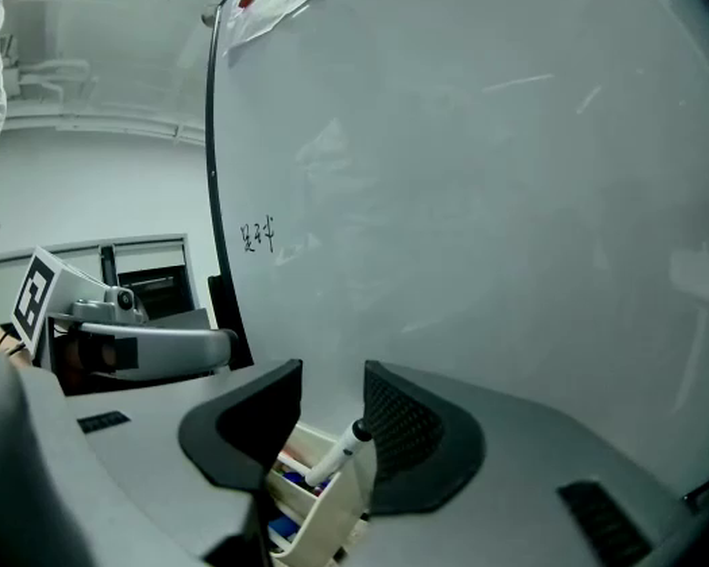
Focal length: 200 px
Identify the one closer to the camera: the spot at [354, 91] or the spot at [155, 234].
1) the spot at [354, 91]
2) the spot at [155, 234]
1)
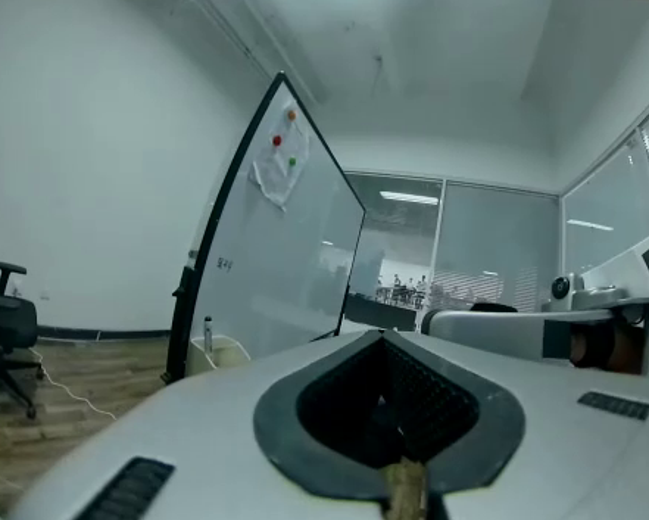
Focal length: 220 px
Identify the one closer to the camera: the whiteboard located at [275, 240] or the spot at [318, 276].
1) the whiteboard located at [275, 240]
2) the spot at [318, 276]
1)
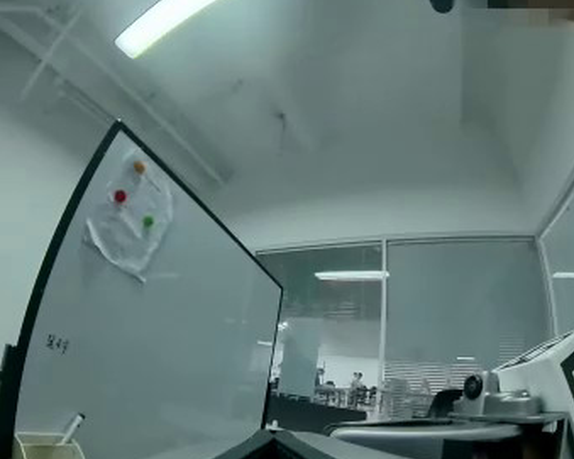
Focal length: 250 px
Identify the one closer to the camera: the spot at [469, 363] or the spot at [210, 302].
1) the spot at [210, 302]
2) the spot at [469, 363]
1)
